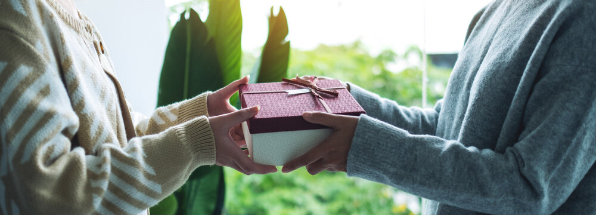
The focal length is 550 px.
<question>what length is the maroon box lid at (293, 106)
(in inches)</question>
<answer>around 6.8 inches</answer>
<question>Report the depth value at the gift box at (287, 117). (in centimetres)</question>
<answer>around 76.9 centimetres</answer>
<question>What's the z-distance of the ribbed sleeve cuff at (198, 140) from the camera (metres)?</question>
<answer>around 0.775 metres</answer>
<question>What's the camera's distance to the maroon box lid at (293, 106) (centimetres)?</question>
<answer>around 81.6 centimetres</answer>
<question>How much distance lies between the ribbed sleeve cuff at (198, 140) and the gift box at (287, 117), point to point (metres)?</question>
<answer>around 0.130 metres</answer>
